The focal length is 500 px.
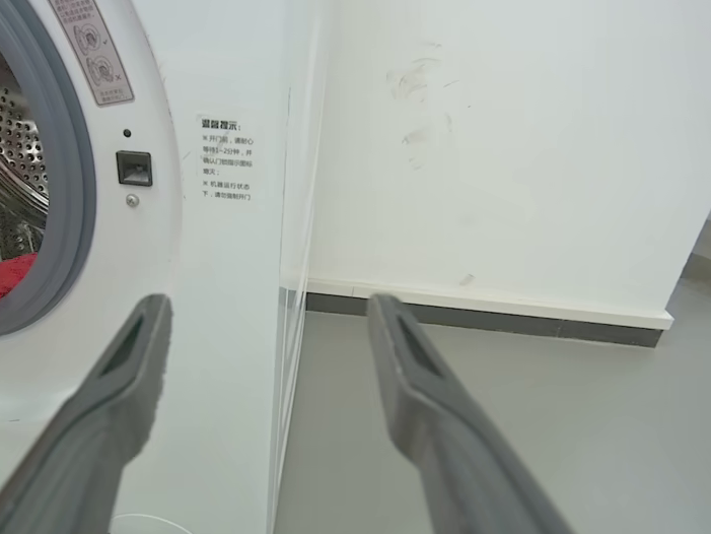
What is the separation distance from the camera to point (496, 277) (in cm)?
100.0

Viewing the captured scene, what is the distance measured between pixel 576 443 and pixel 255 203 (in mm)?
725

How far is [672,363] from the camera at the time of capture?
1.034 metres

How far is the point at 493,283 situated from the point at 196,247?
78.5 centimetres

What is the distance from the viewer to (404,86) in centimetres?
85.1

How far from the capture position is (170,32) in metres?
0.250

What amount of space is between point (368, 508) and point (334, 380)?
252 millimetres

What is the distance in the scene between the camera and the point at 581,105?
0.856 meters

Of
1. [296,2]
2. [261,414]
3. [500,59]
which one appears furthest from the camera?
[500,59]

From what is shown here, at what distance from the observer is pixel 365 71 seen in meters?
0.842

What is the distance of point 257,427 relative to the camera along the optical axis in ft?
1.270

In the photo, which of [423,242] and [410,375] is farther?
[423,242]

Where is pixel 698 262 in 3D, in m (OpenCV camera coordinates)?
(0.823, -0.010, 1.359)

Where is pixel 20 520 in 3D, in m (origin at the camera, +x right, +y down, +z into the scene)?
(-0.041, 0.032, 0.054)

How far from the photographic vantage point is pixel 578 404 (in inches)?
35.46

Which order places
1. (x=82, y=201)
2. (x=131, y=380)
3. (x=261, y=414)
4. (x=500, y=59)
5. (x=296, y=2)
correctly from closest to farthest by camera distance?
(x=131, y=380) < (x=296, y=2) < (x=82, y=201) < (x=261, y=414) < (x=500, y=59)

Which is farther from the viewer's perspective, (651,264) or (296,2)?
(651,264)

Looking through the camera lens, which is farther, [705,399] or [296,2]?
[705,399]

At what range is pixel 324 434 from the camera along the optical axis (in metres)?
0.766

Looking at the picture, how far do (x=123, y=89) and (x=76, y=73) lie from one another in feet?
0.099

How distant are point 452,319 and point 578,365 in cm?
23.3

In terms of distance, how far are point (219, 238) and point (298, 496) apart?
0.483 m

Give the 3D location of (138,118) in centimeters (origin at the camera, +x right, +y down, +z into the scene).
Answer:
(-13.2, -9.2, 28.8)
